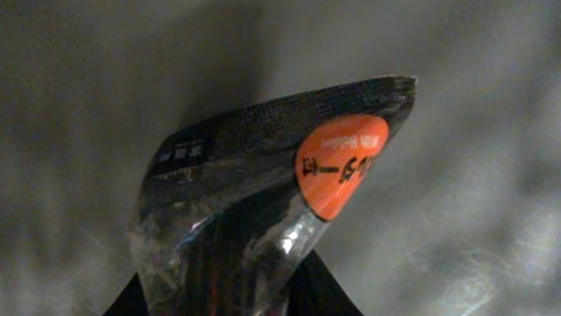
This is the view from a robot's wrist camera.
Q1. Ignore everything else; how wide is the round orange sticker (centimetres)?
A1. I'd say 1.3 cm.

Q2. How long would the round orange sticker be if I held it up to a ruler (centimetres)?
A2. Maybe 1.9 cm.

